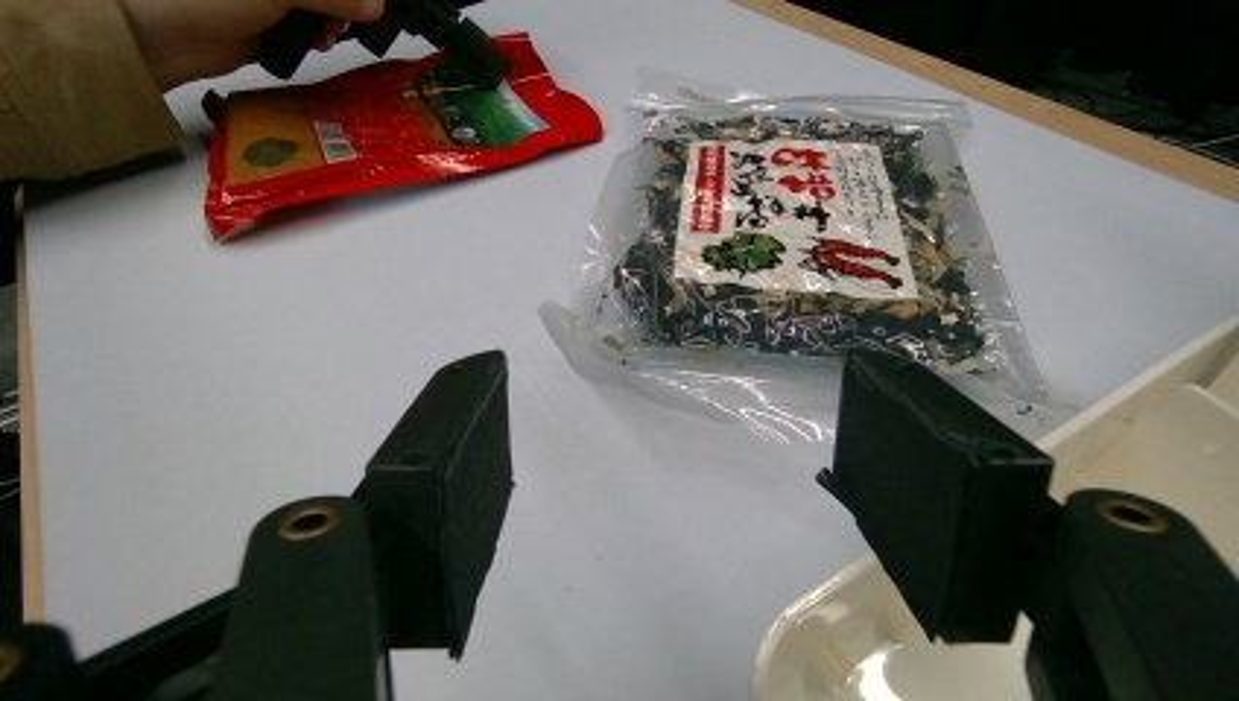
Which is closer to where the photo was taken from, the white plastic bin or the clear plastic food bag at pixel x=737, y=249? white plastic bin
